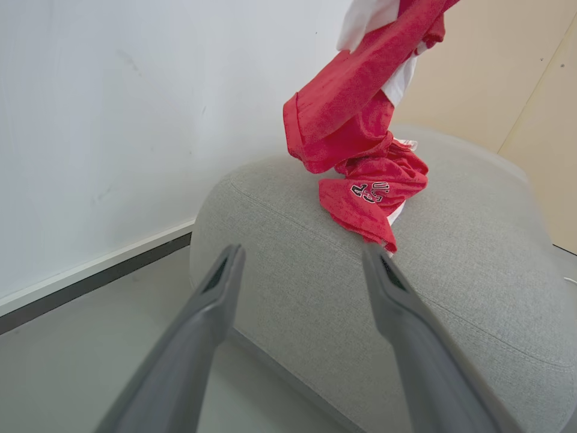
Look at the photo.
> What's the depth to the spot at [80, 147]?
The camera is separated from the spot at [80, 147] by 0.474 m.
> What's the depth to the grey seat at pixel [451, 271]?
The camera is separated from the grey seat at pixel [451, 271] by 0.340 m.
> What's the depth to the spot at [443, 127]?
The camera is separated from the spot at [443, 127] by 1.381 m.
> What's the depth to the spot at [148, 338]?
The camera is separated from the spot at [148, 338] by 0.543 m.
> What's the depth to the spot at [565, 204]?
The camera is separated from the spot at [565, 204] by 1.266 m.
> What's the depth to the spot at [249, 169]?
The camera is separated from the spot at [249, 169] by 0.471 m.
